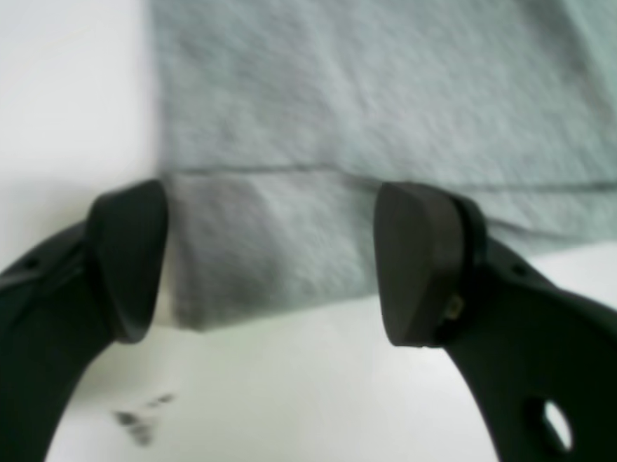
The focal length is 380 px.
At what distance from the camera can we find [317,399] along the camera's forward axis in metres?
0.13

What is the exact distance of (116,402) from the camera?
0.11m

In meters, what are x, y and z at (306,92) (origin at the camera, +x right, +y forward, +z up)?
(-0.001, 0.144, 0.052)

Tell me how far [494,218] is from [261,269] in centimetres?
10.3

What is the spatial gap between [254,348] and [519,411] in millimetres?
80

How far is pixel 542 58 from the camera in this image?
0.19 meters

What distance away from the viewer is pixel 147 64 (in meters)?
0.12

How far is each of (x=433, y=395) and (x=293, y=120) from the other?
0.12m

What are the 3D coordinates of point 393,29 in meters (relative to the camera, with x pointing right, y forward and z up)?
(0.035, 0.162, 0.084)

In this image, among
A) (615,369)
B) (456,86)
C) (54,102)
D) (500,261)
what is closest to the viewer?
(615,369)

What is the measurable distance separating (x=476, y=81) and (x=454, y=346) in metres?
0.13

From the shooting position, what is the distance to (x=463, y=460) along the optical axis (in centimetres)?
15.4

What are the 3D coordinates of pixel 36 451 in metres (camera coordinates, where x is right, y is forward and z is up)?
(-0.049, 0.064, -0.040)

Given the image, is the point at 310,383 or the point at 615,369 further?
the point at 310,383

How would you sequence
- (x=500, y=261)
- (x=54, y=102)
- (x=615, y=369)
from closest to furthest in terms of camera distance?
1. (x=615, y=369)
2. (x=500, y=261)
3. (x=54, y=102)

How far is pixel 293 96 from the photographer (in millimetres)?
141

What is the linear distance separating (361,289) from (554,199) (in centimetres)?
10.4

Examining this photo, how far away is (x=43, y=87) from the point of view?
113mm

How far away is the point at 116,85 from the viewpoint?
4.75 inches

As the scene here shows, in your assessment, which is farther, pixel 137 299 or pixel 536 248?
pixel 536 248

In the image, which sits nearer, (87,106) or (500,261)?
(500,261)

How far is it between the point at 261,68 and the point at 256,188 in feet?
0.15

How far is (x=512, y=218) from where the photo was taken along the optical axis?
0.17m
